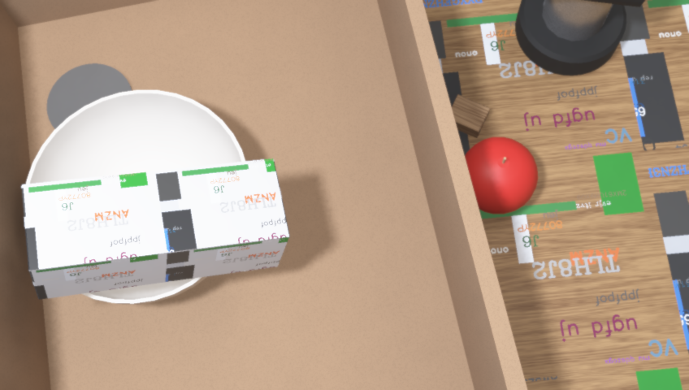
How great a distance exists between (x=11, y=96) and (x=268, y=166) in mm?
307

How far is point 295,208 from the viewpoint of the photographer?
0.85 metres

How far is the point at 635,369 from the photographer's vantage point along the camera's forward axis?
2.599ft

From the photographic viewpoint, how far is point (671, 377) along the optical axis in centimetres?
78.9

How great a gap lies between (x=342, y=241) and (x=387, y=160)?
93mm

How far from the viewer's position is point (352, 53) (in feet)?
2.96

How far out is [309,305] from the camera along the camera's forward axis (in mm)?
817

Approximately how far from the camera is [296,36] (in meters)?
0.91

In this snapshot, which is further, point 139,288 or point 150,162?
point 150,162

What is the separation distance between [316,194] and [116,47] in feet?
0.87

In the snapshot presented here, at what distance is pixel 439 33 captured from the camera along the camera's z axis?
0.91 m

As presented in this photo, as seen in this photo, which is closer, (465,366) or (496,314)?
(496,314)

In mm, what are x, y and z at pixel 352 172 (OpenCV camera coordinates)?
(7, -22, 859)

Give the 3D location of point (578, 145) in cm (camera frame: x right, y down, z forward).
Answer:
(22.9, -4.9, 86.5)

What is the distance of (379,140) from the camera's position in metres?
0.87

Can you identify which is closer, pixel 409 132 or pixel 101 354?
pixel 101 354

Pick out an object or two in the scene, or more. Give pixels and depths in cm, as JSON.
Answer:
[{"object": "box", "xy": [153, 227], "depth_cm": 67.1}]

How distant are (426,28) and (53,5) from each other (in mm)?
409
